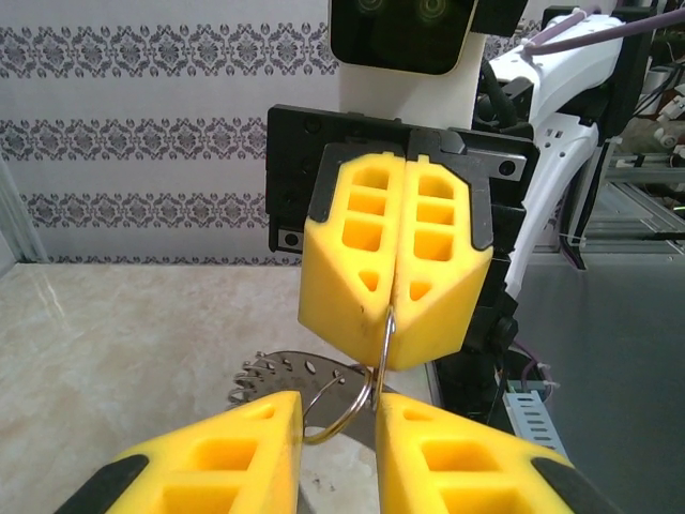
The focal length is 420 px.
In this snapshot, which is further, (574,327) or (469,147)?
(574,327)

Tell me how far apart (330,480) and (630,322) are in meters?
0.488

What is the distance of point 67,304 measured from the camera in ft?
2.160

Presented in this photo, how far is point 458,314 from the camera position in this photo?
10.9 cm

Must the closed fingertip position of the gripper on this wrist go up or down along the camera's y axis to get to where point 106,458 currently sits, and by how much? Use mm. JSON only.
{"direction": "down", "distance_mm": 176}

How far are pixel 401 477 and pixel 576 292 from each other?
0.707 metres

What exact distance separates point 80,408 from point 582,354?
63.2cm

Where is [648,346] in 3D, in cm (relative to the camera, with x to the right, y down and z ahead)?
(42.2, 11.6, 56.1)

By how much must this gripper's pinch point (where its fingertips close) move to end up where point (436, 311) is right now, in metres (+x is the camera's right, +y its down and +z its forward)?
(0.023, -0.022, 0.007)

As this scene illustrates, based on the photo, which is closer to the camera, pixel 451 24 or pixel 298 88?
pixel 451 24

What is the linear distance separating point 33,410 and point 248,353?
0.840 feet

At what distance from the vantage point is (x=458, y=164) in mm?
134

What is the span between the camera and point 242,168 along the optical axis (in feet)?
2.364

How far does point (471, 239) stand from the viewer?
0.112 metres

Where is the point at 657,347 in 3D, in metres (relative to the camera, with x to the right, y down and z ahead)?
(0.433, 0.117, 0.559)

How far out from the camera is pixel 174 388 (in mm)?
517

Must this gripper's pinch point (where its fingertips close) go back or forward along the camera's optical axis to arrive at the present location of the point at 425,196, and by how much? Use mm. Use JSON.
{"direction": "forward", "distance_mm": 27}

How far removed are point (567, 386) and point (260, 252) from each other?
0.548m

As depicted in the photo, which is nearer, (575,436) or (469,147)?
(469,147)

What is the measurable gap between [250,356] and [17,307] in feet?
1.320

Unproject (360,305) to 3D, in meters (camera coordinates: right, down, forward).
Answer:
(0.006, 0.011, 0.099)

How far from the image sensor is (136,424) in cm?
47.3

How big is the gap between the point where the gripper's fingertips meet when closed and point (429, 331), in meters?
0.029

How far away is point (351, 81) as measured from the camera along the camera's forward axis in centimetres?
15.0

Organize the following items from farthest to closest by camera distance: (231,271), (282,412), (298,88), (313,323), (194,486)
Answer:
(231,271), (298,88), (313,323), (282,412), (194,486)

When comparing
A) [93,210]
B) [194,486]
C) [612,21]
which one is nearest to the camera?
[194,486]

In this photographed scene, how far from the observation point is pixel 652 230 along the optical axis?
2.671 feet
